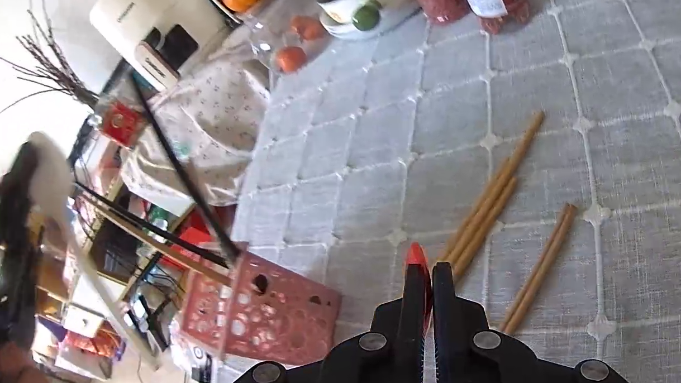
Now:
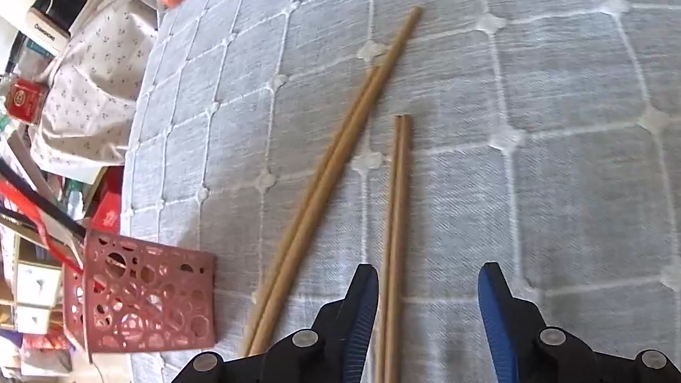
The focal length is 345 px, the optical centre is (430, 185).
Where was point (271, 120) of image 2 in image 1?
[405, 189]
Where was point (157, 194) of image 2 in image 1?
[277, 236]
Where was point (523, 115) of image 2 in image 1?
[607, 197]
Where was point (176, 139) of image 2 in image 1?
[302, 193]
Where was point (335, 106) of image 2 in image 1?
[463, 183]
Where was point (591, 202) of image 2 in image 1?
[653, 260]
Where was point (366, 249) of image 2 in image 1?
[486, 292]
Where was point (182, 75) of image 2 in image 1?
[307, 138]
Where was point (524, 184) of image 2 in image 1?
[607, 247]
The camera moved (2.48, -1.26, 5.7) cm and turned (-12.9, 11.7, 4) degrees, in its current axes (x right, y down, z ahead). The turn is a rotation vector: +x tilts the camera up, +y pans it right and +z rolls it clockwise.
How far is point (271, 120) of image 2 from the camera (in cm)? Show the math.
Same point in image 1: (405, 189)
Lens distortion: too large to triangulate
Depth by eye ≈ 20.3 cm
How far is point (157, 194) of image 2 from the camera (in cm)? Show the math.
Same point in image 1: (277, 236)
Lens distortion: too large to triangulate
Depth by eye ≈ 23.6 cm
